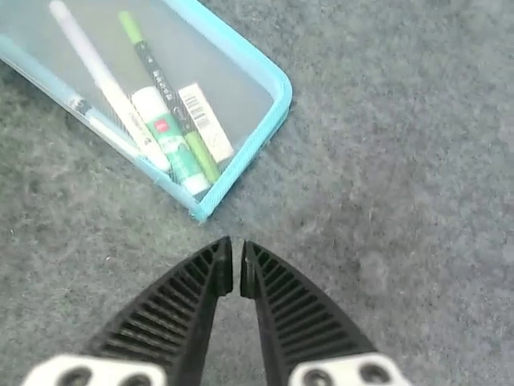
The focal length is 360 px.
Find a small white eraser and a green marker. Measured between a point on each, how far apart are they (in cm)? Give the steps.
Small white eraser: pixel (205, 121), depth ≈ 27.6 cm
Green marker: pixel (152, 68), depth ≈ 27.3 cm
Offset in the image plane ≈ 5.5 cm
Depth offset = 27.6 - 27.3 = 0.3 cm
Total distance = √(offset in the image plane² + depth offset²) = √(5.5² + 0.3²) = 5.5 cm
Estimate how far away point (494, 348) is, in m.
0.305
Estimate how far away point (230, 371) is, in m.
0.255
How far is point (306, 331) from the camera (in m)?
0.091
